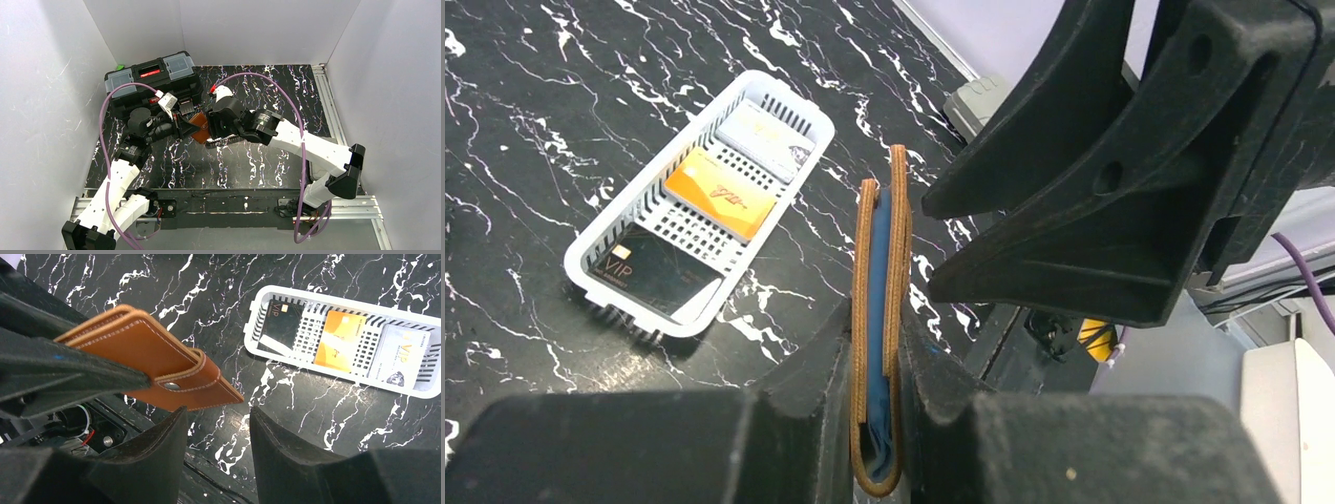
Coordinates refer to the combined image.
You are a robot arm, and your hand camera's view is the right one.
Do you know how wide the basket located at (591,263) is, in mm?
111 mm
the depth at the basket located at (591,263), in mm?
336 mm
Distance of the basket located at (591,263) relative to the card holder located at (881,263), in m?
0.316 m
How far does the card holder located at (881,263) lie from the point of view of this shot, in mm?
106 mm
